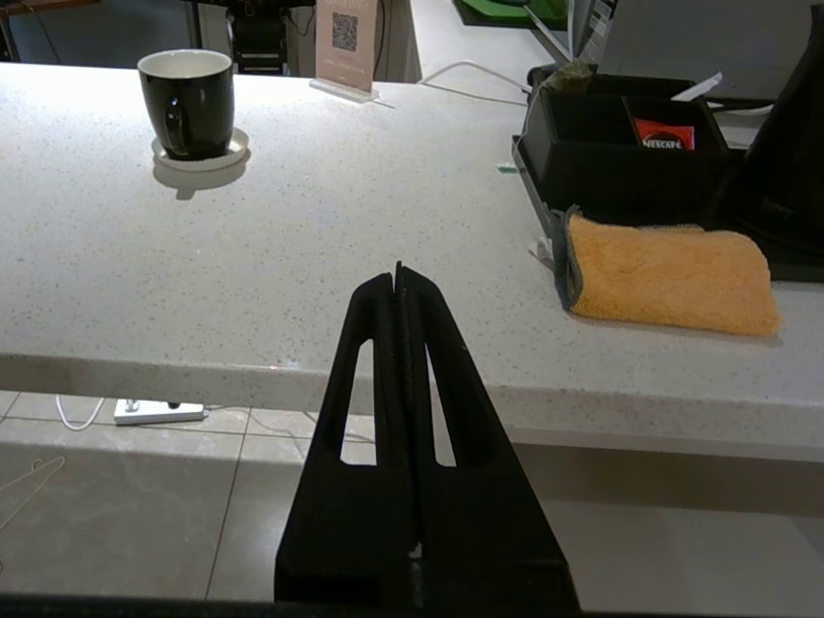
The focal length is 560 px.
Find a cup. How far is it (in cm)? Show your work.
Location: (188, 100)
Endpoints: (184, 50), (189, 159)
Span in pixels = √((189 - 184)² + (159 - 50)²) = 109 px
Actual span ≈ 10.8 cm
Depth = focal length × actual span / span in pixels = 560 × 10.8 / 109 = 55.5 cm
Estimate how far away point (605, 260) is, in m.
0.417
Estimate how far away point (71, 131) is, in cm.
63.5
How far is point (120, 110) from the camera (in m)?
0.684
